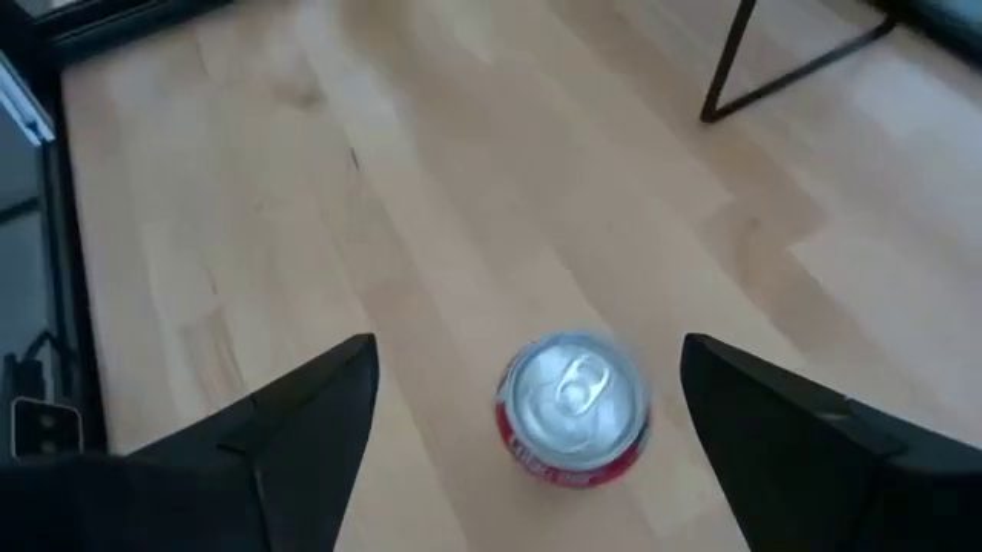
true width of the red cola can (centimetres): 6.0
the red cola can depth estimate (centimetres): 19.0
